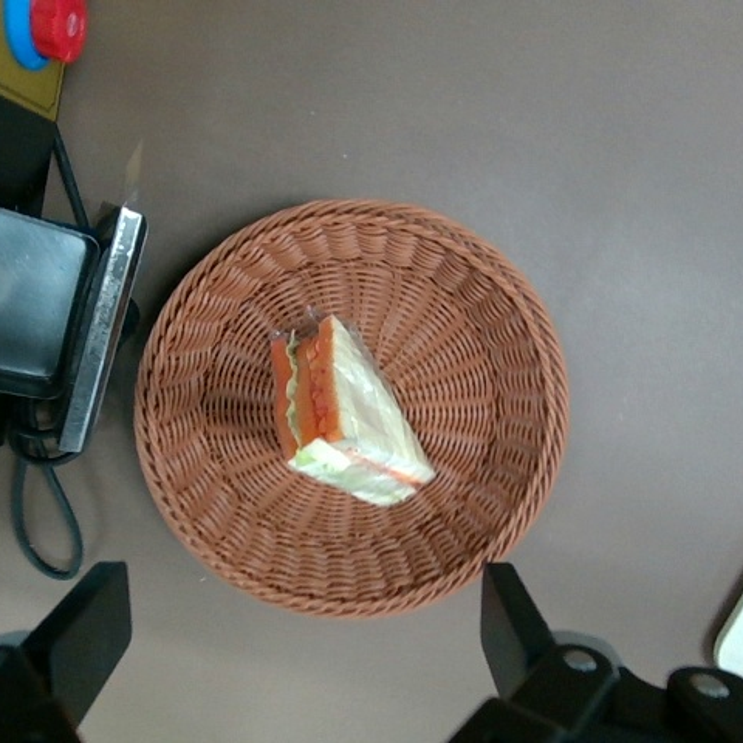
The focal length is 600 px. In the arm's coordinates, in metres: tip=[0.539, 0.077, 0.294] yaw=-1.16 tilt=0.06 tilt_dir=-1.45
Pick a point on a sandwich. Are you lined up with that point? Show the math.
Sandwich: pixel (344, 409)
Going straight down, the gripper lands at: (313, 414)
Offset right in the image ≈ 0.018 m
Offset up in the image ≈ 0.003 m
Image right, in the arm's axes = (cos(yaw), sin(yaw)) = (cos(-1.16), sin(-1.16)) = (0.399, -0.917)
Image up, in the arm's axes = (-sin(yaw), cos(yaw)) = (0.917, 0.399)
Move = offset right × image right + offset up × image up = 0.018 × (0.399, -0.917) + 0.003 × (0.917, 0.399) = (0.010, -0.015) m
Target = tip + move = (0.539, 0.077) + (0.010, -0.015) = (0.549, 0.062) m
Distance to move = √(0.010² + (-0.015)²) = 0.018 m
Lined up (within 0.02 m)? 0.018 < 0.02, so yes
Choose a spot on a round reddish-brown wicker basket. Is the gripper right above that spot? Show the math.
Round reddish-brown wicker basket: pixel (475, 355)
Going straight down, the gripper lands at: (313, 414)
Offset right in the image ≈ 0.120 m
Offset up in the image ≈ 0.017 m
Image right, in the arm's axes = (cos(yaw), sin(yaw)) = (cos(-1.16), sin(-1.16)) = (0.399, -0.917)
Image up, in the arm's axes = (-sin(yaw), cos(yaw)) = (0.917, 0.399)
Move = offset right × image right + offset up × image up = 0.120 × (0.399, -0.917) + 0.017 × (0.917, 0.399) = (0.063, -0.103) m
Target = tip + move = (0.539, 0.077) + (0.063, -0.103) = (0.602, -0.026) m
Distance to move = √(0.063² + (-0.103)²) = 0.121 m
Lined up (within 0.02 m)? 0.121 ≥ 0.02, so no
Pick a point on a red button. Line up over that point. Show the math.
Red button: pixel (42, 23)
Going straight down, the gripper lands at: (313, 414)
Offset right in the image ≈ -0.138 m
Offset up in the image ≈ 0.211 m
Image right, in the arm's axes = (cos(yaw), sin(yaw)) = (cos(-1.16), sin(-1.16)) = (0.399, -0.917)
Image up, in the arm's axes = (-sin(yaw), cos(yaw)) = (0.917, 0.399)
Move = offset right × image right + offset up × image up = -0.138 × (0.399, -0.917) + 0.211 × (0.917, 0.399) = (0.138, 0.211) m
Target = tip + move = (0.539, 0.077) + (0.138, 0.211) = (0.677, 0.288) m
Distance to move = √(0.138² + 0.211²) = 0.252 m
Lined up before moving (within 0.02 m)? 0.252 ≥ 0.02, so no
